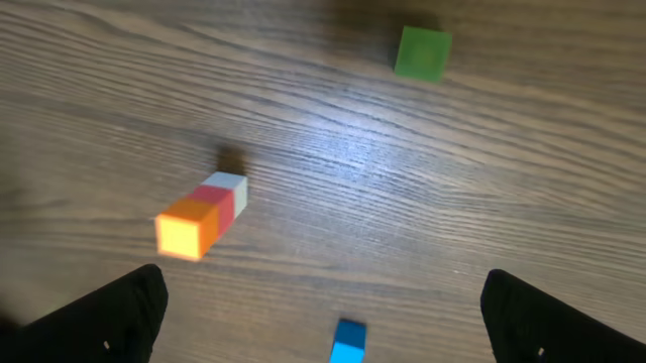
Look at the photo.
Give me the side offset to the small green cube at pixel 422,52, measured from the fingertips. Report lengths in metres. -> right 0.048 m
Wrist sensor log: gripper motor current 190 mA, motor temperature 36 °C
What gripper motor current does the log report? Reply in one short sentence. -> The gripper motor current is 190 mA.
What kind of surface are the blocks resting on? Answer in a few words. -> A brown wood-grain surface
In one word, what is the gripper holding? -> Nothing
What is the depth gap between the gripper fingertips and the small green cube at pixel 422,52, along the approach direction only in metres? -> about 0.138 m
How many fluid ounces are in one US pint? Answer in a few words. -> 16 US fluid ounces
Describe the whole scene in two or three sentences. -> A camera looks down on a brown surface with visible wood grain and a patch of reflected light. A stack of orange, pinkish-red and pale grey blocks is on the left, with a green block near the top and a blue one near the bottom. Two dark gripper fingers show at the lower left and lower right.
